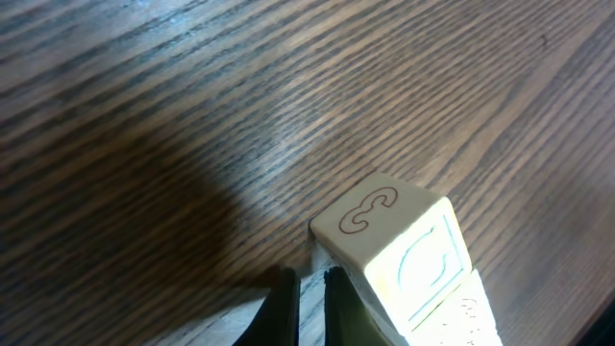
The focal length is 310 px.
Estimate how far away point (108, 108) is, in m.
0.069
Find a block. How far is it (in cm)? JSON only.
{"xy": [387, 232], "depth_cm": 7.9}
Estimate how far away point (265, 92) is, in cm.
8.3
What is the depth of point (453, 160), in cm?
12.0
